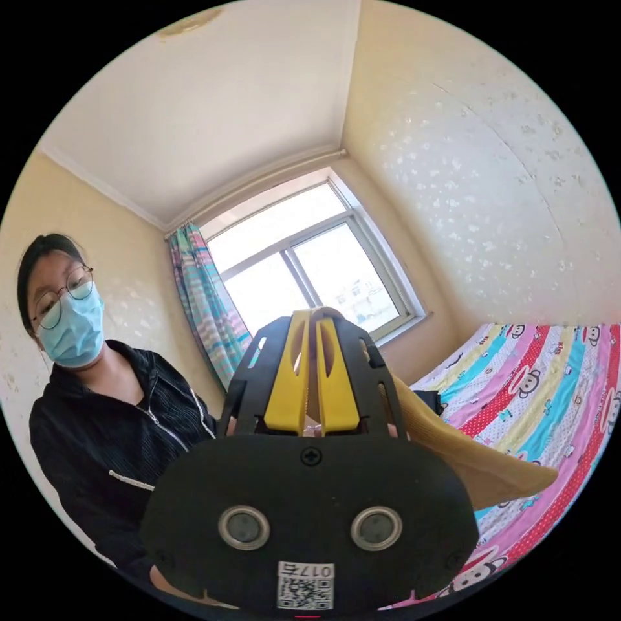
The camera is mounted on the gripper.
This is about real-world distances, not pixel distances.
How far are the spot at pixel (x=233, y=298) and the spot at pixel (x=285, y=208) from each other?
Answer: Just about 116 cm.
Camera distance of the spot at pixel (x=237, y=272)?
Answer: It's roughly 176 cm from the lens.
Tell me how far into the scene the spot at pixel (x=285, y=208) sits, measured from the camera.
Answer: It's roughly 184 cm from the lens.
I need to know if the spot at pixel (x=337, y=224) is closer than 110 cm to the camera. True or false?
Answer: False
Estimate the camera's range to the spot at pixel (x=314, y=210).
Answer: That's 183 cm.
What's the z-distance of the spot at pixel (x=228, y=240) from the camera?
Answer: Roughly 183 cm.
